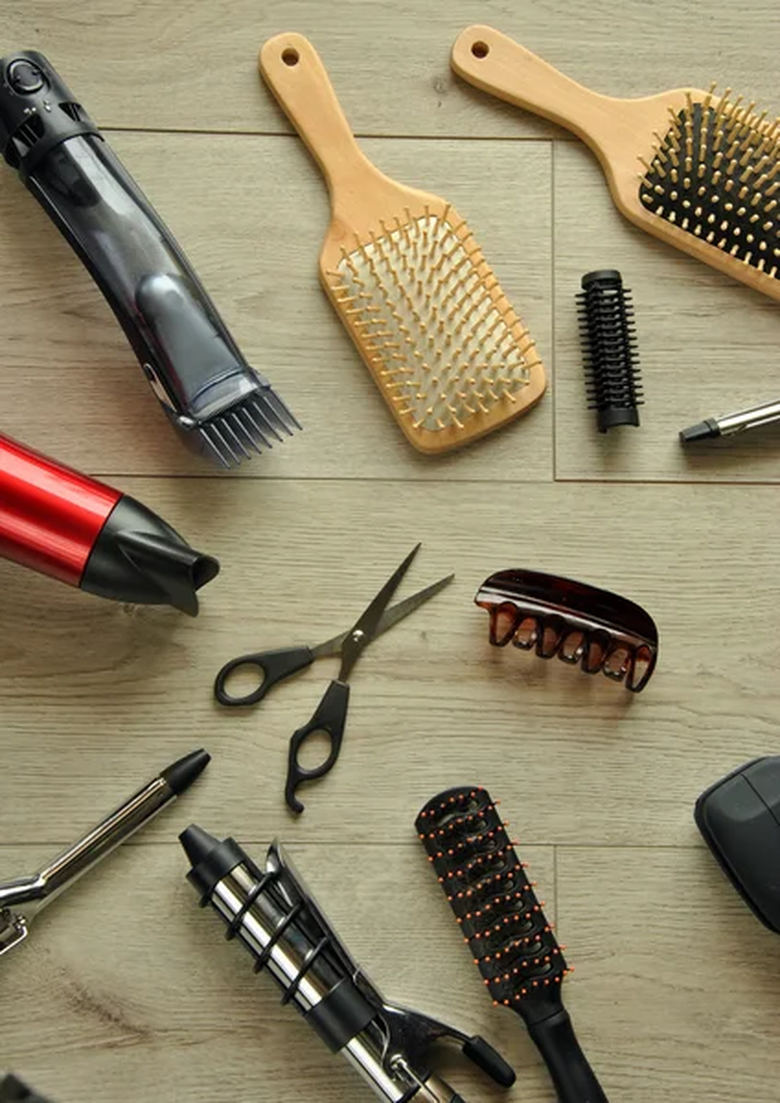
[request] Camera-to-brown hair claw clip range? Roughly is fine.
[reply] From the viewpoint of this photo, the brown hair claw clip is 1.08 m away.
[request] is the hairdressing scissors closer than 1.4 m to the camera
(Y/N)
[reply] Y
[request] please estimate depth for the wooden paddle hairbrush located at (407, 280)
Roughly is fine.
[reply] The camera sees the wooden paddle hairbrush located at (407, 280) at a depth of 1.09 m.
[request] Kindly provide the distance between the brown hair claw clip located at (571, 624) and the hairdressing scissors located at (337, 688). Roughly is fine.
[reply] The brown hair claw clip located at (571, 624) and the hairdressing scissors located at (337, 688) are 0.13 m apart.
[request] Estimate the camera's range to the curling iron barrel located at (324, 973). Roughly is fine.
[reply] Looking through the camera, the curling iron barrel located at (324, 973) is about 1.04 m away.
[request] Work out how far the round barrel hairbrush located at (609, 350) is from the camera's viewpoint. Roughly is fine.
[reply] Measured from the camera, the round barrel hairbrush located at (609, 350) is 1.08 m away.
[request] Straight-line distance, the round barrel hairbrush located at (609, 350) to the wooden paddle hairbrush located at (407, 280)? Roughly is fine.
[reply] The wooden paddle hairbrush located at (407, 280) lies at a distance from the round barrel hairbrush located at (609, 350) of about 0.12 m.
[request] How far away does the surface at (240, 480) sit from the point where this was shot? Roughly is fine.
[reply] The surface at (240, 480) lies at roughly 1.10 m from the camera.
